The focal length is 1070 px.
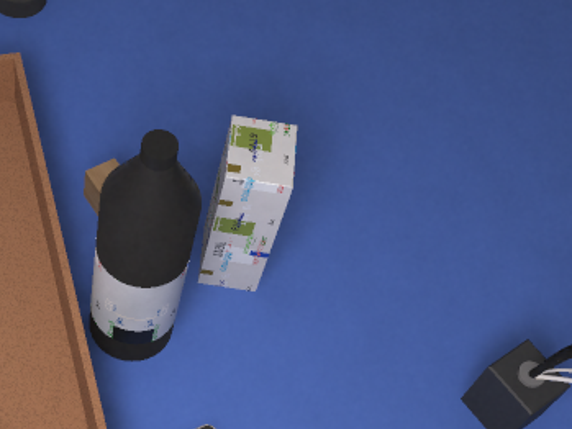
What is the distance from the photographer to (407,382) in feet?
3.713

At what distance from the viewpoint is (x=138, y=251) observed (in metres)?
0.903

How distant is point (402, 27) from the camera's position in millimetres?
1414

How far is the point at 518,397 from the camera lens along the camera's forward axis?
1.053 meters

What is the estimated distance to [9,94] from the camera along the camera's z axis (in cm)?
121.6

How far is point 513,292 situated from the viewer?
1.221m

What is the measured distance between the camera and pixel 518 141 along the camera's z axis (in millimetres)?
1344
